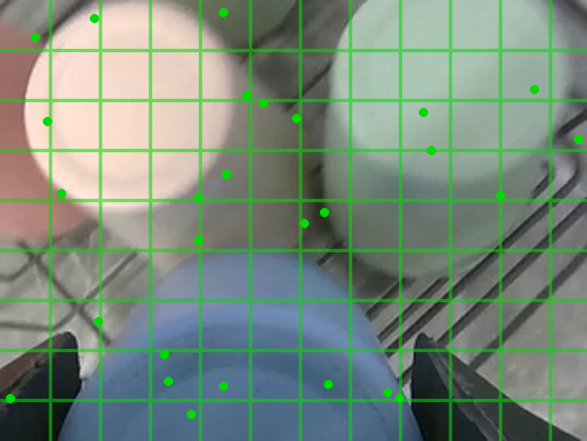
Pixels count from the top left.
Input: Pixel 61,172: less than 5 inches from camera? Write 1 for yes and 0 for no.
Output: 0
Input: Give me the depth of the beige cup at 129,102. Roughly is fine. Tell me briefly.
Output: That's 8 inches.
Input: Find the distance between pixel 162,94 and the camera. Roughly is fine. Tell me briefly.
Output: 8 inches, roughly.
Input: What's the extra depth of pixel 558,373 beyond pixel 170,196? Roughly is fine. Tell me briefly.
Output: Pixel 558,373 is farther by 5 inches.
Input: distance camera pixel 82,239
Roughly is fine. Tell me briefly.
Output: Around 14 inches.
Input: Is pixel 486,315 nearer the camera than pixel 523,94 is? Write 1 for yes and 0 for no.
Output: 0
